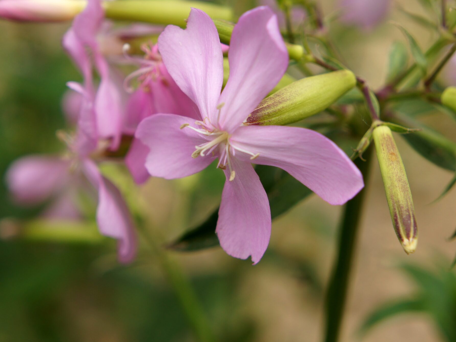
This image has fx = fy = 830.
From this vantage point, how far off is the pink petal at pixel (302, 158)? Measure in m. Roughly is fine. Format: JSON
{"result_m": 0.09}
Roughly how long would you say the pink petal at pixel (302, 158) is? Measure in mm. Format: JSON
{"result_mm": 14}
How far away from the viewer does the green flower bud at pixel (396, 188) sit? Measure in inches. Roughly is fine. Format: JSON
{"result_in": 3}
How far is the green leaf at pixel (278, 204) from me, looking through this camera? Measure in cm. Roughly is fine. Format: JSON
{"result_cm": 10}
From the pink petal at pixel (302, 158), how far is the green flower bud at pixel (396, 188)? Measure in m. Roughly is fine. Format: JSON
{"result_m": 0.01}
